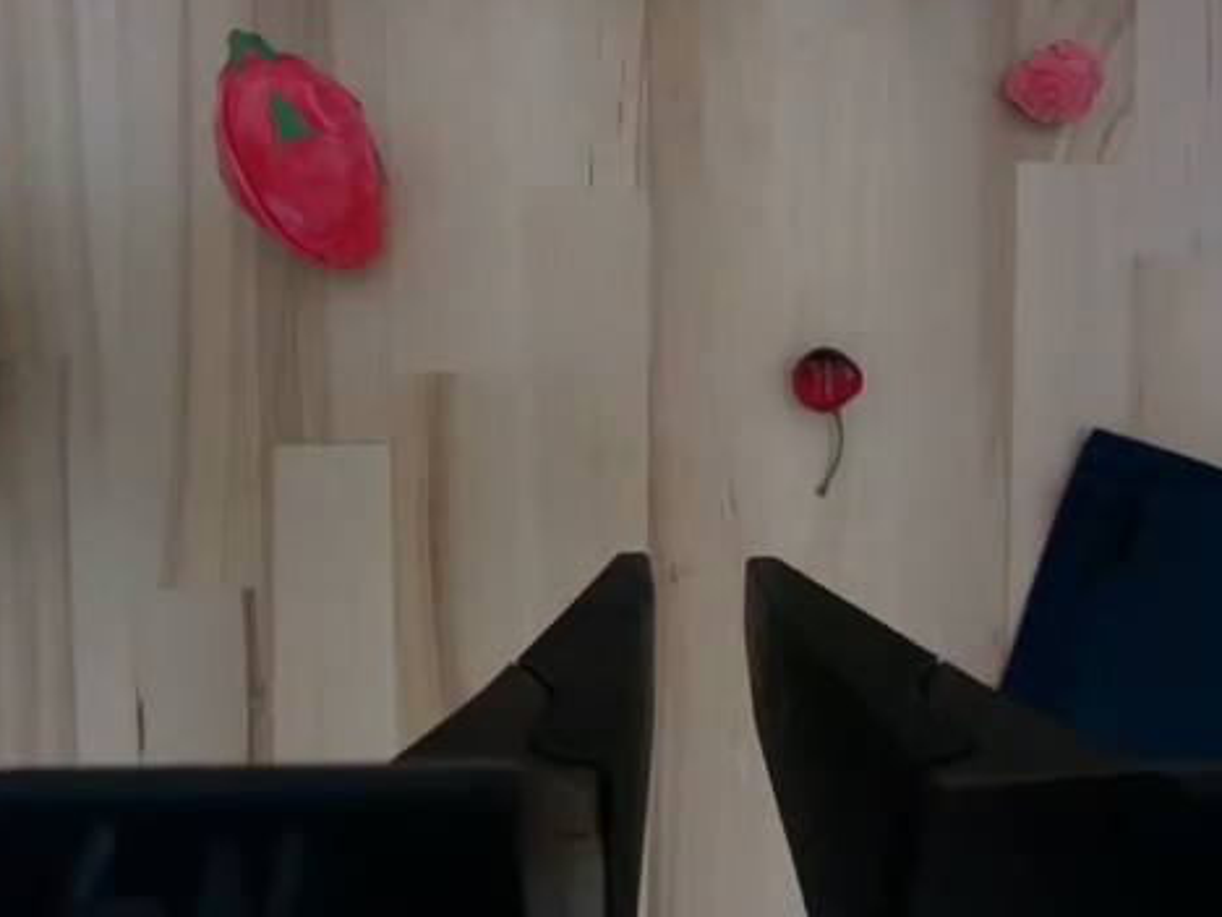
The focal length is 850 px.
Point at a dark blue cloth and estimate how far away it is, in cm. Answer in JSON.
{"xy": [1186, 599], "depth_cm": 31.5}
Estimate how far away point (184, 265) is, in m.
0.30
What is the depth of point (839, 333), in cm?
31.5
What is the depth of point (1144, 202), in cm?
32.1
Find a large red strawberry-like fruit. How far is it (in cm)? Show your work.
Pixel: (293, 142)
Endpoints: (252, 212), (346, 90)
Span in pixels = √((346 - 252)² + (212 - 90)²) = 154 px
Real span ≈ 4.8 cm
Depth = focal length · real span / span in pixels = 850 · 4.8 / 154 = 26.5 cm
